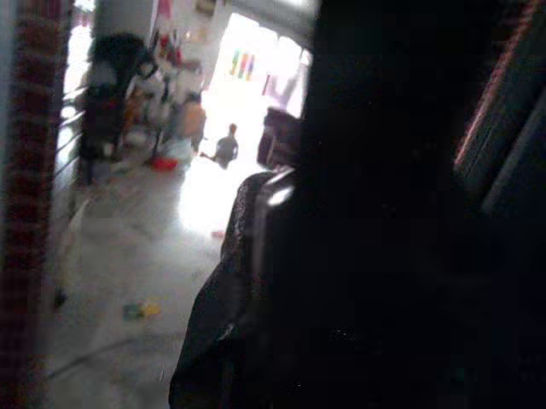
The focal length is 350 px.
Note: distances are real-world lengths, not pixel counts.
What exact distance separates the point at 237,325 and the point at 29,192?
2.190 feet

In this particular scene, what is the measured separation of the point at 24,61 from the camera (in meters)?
0.511

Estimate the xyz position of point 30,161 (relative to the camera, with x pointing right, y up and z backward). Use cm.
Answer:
(-39.9, 6.9, -56.6)

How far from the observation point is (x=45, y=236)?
24.55 inches

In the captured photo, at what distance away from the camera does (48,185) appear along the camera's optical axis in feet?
1.933

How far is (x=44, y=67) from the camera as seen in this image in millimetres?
521

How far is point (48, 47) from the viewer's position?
516 millimetres

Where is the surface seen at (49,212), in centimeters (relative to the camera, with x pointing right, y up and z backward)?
(-39.6, -1.6, -61.0)

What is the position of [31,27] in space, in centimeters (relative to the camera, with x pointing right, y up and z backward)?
(-35.1, 25.5, -50.4)

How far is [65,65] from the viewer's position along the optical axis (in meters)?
0.535

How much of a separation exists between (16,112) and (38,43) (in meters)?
0.110

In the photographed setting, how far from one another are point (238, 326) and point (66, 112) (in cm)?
64.4

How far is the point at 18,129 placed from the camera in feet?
1.777

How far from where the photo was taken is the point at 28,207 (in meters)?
0.595

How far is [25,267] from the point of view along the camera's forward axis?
2.082ft
